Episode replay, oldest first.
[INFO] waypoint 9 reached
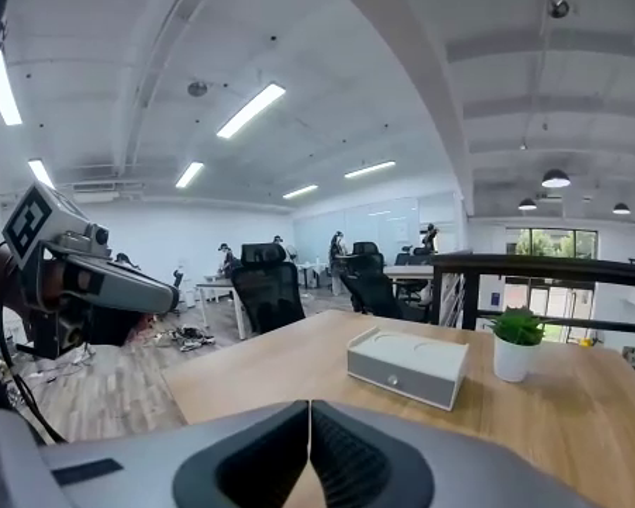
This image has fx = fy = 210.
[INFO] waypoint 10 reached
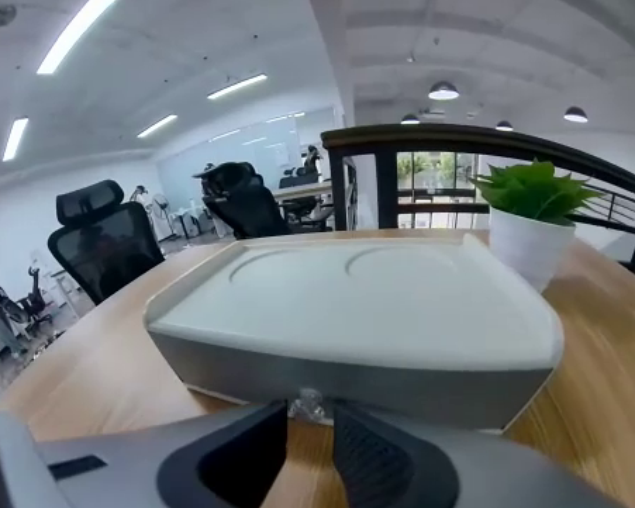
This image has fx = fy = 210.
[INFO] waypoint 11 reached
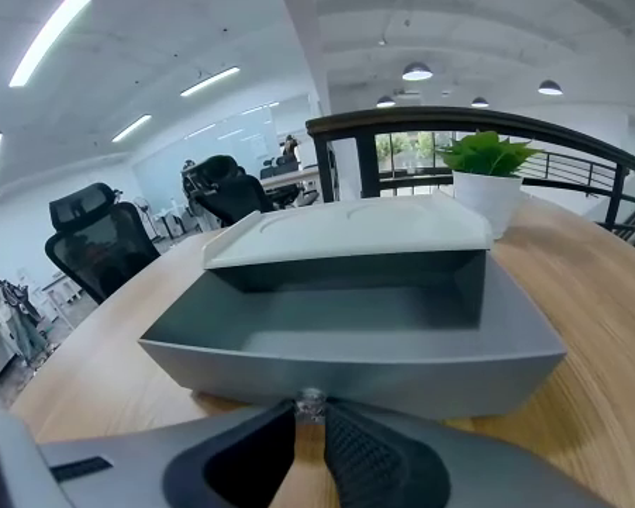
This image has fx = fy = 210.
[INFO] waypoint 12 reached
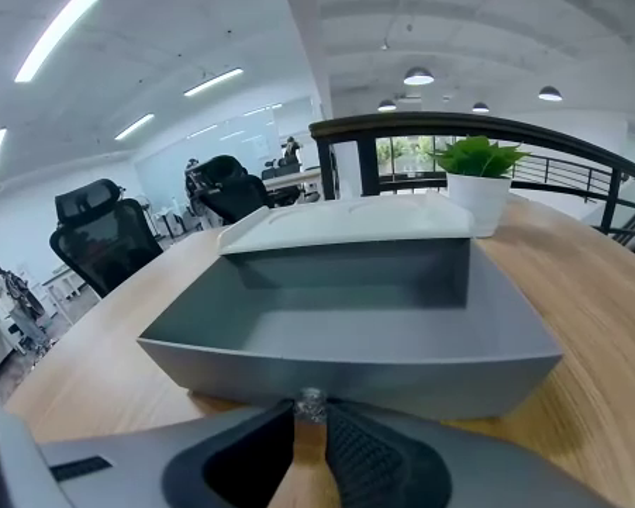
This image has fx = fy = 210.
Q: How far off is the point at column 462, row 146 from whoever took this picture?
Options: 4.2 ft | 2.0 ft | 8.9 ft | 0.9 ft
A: 0.9 ft
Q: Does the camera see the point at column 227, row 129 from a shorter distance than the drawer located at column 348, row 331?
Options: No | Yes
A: No
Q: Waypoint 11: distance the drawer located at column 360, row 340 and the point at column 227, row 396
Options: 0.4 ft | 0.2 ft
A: 0.4 ft
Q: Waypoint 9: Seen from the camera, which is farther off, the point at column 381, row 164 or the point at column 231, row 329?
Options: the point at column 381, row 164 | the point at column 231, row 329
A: the point at column 381, row 164
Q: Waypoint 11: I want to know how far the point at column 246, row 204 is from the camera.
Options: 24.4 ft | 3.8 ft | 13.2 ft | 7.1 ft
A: 3.8 ft
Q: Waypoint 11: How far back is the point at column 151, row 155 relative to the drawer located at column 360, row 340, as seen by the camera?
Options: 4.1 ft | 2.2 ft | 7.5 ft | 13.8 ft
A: 13.8 ft
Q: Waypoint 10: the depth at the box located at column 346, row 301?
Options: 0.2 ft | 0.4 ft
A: 0.4 ft
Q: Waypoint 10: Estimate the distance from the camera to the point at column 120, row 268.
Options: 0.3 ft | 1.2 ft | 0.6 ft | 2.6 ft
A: 2.6 ft
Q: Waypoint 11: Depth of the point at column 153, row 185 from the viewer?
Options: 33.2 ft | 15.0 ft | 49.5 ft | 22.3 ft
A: 15.0 ft
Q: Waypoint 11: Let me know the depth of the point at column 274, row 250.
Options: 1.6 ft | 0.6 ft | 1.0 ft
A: 0.6 ft
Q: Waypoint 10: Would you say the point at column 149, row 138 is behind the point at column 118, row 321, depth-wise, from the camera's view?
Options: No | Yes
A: Yes
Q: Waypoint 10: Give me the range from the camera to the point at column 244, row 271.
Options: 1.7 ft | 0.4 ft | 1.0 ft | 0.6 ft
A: 0.6 ft
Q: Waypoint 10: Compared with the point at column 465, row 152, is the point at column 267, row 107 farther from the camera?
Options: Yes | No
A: Yes
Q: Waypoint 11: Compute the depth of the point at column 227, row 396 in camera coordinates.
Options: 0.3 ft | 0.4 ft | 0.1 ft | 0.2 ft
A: 0.4 ft
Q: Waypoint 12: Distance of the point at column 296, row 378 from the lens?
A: 0.3 ft.
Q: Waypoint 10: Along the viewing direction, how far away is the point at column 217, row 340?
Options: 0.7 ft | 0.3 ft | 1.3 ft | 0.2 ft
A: 0.3 ft
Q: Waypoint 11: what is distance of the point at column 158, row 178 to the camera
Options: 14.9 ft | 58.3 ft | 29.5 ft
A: 14.9 ft
